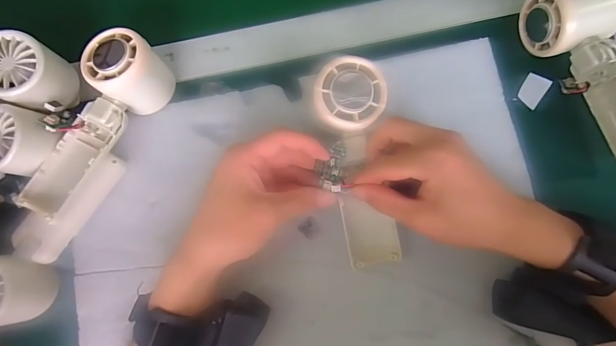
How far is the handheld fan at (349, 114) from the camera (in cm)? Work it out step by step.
Edge pixels: (342, 56), (380, 262)
Real size ≈ 16.5 cm
Size in the image = √((380 - 342)² + (262 - 56)²) = 209 px
Focal length ≈ 350 px
Depth = focal length × real size / size in the image = 350 × 16.5 / 209 = 27.6 cm
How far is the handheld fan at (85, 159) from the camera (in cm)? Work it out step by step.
Edge pixels: (145, 39), (33, 262)
Real size ≈ 21.4 cm
Size in the image = √((145 - 33)² + (262 - 39)²) = 250 px
Depth = focal length × real size / size in the image = 350 × 21.4 / 250 = 30.0 cm
